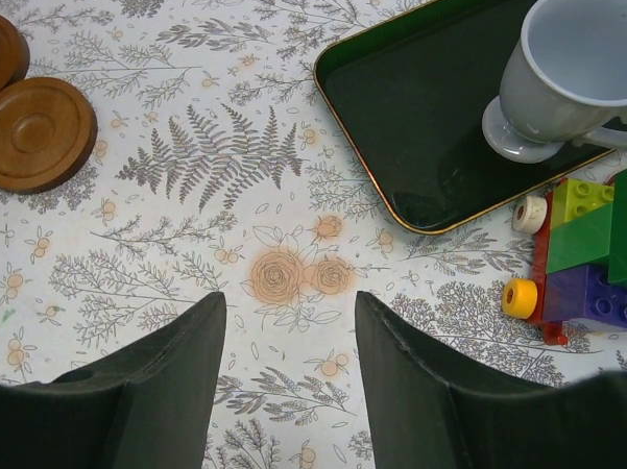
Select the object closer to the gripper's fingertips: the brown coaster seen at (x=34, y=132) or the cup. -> the cup
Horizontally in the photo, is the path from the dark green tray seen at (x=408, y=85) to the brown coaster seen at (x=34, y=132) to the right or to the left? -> left
